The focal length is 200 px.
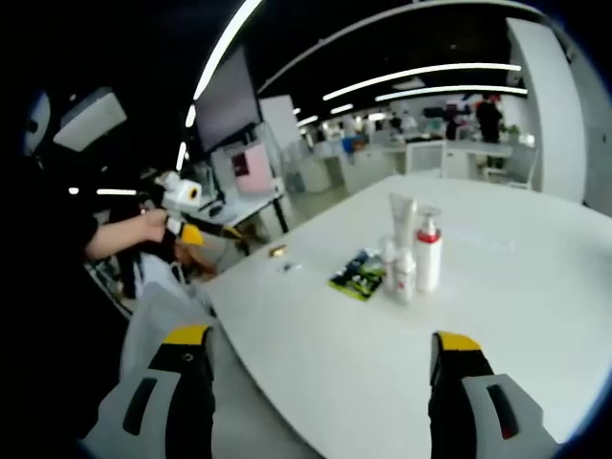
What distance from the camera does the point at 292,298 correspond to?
0.449 meters

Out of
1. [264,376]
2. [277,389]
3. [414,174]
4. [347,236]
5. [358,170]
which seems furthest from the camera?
[358,170]

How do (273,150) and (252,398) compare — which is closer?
(252,398)

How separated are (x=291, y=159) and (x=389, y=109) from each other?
2886mm

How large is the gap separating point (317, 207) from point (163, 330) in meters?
3.205

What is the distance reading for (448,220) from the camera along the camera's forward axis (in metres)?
0.558

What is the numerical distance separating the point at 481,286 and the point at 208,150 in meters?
1.223

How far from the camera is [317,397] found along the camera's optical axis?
233mm

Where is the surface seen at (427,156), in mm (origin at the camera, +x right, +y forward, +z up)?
(1022, 1584, 774)

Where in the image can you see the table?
(535, 287)

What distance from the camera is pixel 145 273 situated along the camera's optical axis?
0.534m

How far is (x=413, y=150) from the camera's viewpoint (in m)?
1.526

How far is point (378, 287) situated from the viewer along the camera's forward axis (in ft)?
1.338

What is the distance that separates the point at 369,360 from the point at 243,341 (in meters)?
0.252

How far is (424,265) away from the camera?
0.319 m

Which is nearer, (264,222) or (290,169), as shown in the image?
(264,222)

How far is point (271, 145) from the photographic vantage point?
4235mm

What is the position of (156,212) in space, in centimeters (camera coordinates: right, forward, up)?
(-33.4, 32.0, 5.5)
